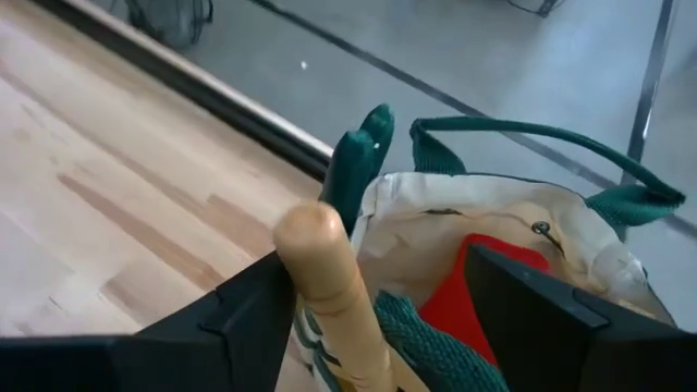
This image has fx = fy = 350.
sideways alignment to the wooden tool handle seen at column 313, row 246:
Left: 2.0 cm
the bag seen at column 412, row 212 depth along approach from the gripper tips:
9.1 cm
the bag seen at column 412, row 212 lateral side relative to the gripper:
Right
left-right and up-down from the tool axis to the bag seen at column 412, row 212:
Right: 2.2 cm / down: 2.5 cm
